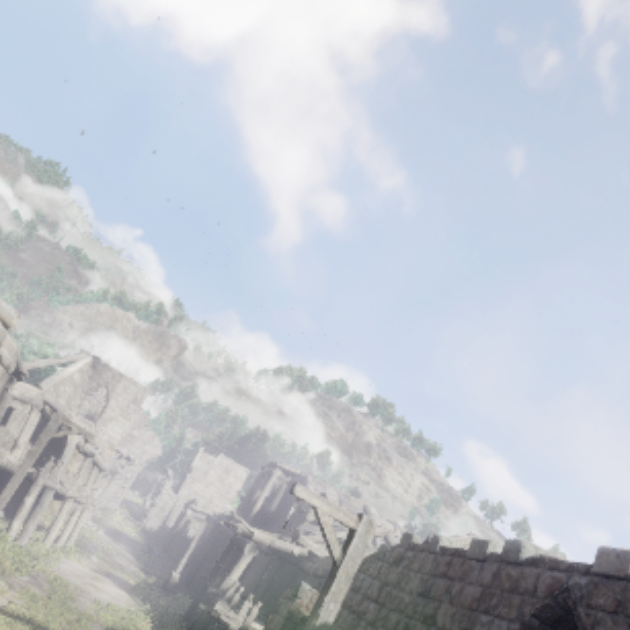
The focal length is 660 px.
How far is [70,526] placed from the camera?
3452 cm

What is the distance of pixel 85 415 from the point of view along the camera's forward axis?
52708 mm

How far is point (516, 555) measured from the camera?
32.0ft

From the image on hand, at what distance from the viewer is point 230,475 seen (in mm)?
73605

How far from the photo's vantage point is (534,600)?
8976 millimetres

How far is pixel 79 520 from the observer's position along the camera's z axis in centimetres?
3686

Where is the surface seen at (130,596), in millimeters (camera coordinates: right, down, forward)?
(-8044, 12311, 27383)

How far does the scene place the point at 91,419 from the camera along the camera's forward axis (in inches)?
2080

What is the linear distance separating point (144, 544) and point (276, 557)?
33.5 metres

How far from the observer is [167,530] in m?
67.7

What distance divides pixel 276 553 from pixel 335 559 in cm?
1831

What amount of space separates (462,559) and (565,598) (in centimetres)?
273

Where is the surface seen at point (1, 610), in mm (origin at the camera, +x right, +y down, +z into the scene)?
(-6482, 6140, 12894)

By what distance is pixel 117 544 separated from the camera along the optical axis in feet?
158

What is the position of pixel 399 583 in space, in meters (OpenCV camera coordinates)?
(1.64, 5.36, 12.65)

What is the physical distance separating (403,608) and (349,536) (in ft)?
8.46
